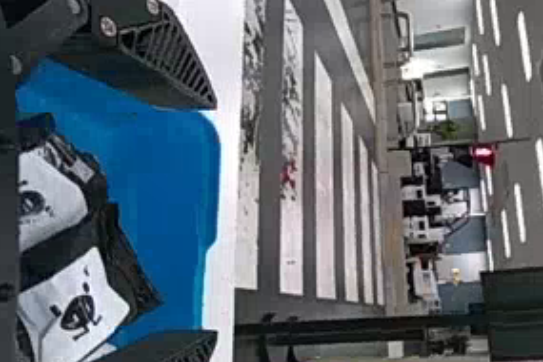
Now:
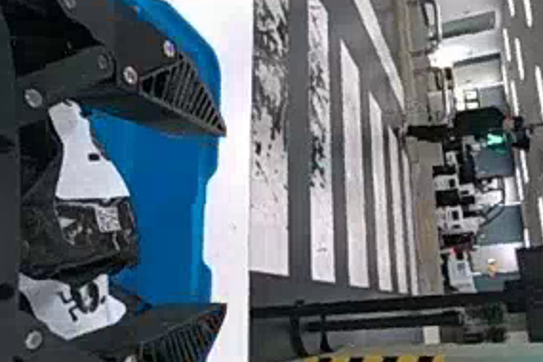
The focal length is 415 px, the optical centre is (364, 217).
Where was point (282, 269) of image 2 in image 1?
[251, 283]
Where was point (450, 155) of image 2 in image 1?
[418, 166]
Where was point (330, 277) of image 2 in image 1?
[298, 289]
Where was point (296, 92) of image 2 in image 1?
[269, 105]
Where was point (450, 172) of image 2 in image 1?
[418, 183]
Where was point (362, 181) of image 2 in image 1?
[332, 193]
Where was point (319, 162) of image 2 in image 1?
[290, 175]
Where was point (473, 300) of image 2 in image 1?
[439, 321]
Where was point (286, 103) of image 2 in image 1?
[259, 117]
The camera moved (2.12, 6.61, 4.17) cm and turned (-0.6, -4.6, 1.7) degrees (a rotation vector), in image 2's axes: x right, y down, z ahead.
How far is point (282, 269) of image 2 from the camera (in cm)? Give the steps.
Same point in image 1: (251, 283)
Lens distortion: small
Corrected for the turn = (251, 283) rotated by (0.6, 4.6, -1.7) degrees = (288, 280)
Shift in y = 280 - 269 = 11 px
Pixels from centre = 280 - 217 = 63 px
Depth = (focal length * move down - pixels from centre * move ahead) / shift = (415 * 6.61 - 63 * 4.17) / 11 = (2743.15 - 262.71) / 11 = 2480.44 / 11 = 225.5 cm
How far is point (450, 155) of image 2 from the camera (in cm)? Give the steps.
Same point in image 1: (418, 166)
Lens distortion: small
Corrected for the turn = (418, 166) rotated by (0.6, 4.6, -1.7) degrees = (451, 159)
Shift in y = 159 - 155 = 4 px, too small to triangulate
Depth by eye ≈ 920.3 cm
